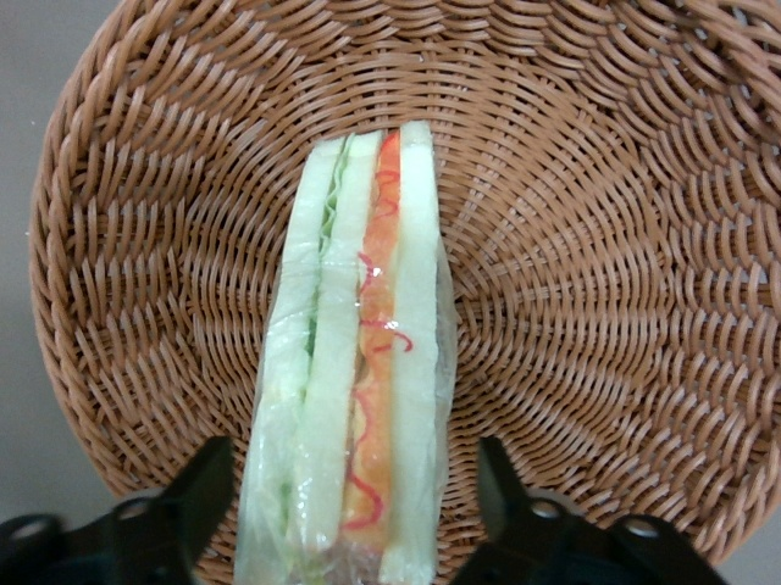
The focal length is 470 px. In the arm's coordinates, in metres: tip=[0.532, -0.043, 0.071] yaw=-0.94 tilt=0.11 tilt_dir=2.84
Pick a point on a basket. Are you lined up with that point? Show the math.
Basket: pixel (587, 244)
Where the gripper would land: (358, 450)
Error right in the picture: about 0.089 m
Error up in the picture: about 0.064 m
Picture right, in the arm's axes = (cos(yaw), sin(yaw)) = (cos(-0.94), sin(-0.94)) = (0.590, -0.808)
Picture up, in the arm's axes = (-sin(yaw), cos(yaw)) = (0.808, 0.590)
Move = error right * picture right + error up * picture up = 0.089 * (0.590, -0.808) + 0.064 * (0.808, 0.590) = (0.104, -0.034) m
Target = tip + move = (0.532, -0.043) + (0.104, -0.034) = (0.636, -0.077) m
Distance to move = sqrt(0.104^2 + (-0.034)^2) = 0.109 m
Lined up (within 0.02 m)? 0.109 >= 0.02, so no
